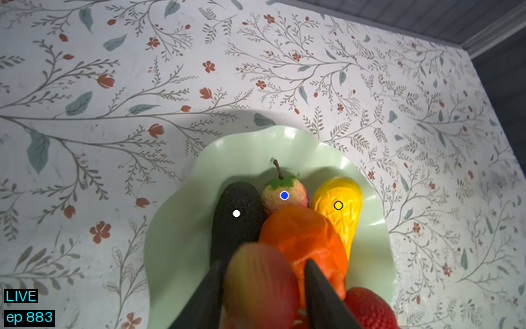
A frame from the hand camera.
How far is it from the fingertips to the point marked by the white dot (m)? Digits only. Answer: 0.078
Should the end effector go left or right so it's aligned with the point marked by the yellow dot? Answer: right
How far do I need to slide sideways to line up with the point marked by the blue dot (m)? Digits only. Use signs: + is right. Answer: 0.022
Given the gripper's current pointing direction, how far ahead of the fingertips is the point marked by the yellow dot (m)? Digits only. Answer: 0.077
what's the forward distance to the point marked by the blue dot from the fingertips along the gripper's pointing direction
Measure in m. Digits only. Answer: 0.086
